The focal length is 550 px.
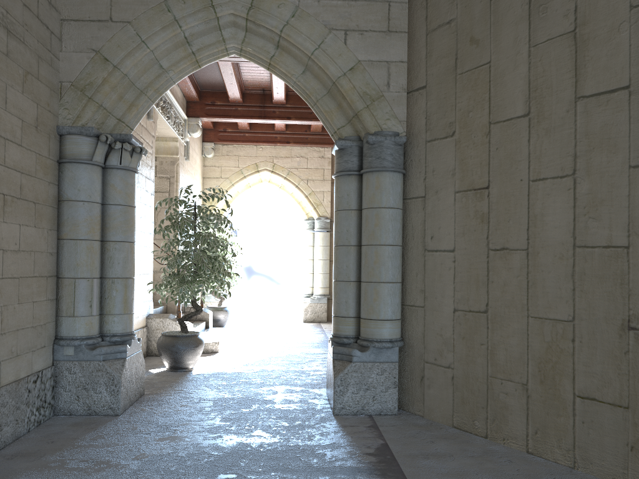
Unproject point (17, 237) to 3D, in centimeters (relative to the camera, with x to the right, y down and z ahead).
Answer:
(-156, -14, 284)

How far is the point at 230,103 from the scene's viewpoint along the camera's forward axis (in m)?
7.56

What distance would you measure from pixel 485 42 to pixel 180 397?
2943 mm

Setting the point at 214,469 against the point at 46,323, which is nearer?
the point at 214,469

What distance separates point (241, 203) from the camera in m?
11.0

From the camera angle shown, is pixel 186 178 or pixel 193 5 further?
pixel 186 178

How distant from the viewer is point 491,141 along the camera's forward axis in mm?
2977

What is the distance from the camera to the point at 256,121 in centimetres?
770

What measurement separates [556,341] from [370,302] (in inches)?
45.5

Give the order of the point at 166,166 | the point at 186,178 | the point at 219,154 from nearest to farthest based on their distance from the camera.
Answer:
the point at 166,166
the point at 186,178
the point at 219,154

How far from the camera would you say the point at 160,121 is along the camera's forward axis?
623cm

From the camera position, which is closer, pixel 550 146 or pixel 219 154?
pixel 550 146

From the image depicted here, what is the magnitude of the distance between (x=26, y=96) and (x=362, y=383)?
8.15ft

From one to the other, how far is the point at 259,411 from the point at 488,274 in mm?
1633

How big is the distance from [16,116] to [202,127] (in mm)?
6292

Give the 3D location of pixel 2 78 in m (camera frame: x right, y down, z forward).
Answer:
(-1.53, -0.90, 2.67)

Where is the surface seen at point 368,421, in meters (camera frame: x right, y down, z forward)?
(0.29, 0.93, 3.29)

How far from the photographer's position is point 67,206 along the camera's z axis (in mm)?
3307

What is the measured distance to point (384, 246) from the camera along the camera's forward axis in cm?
342

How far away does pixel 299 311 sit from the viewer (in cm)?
1155

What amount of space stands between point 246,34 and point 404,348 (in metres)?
2.26

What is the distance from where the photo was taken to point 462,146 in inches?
124

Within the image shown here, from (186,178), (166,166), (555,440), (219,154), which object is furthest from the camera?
(219,154)
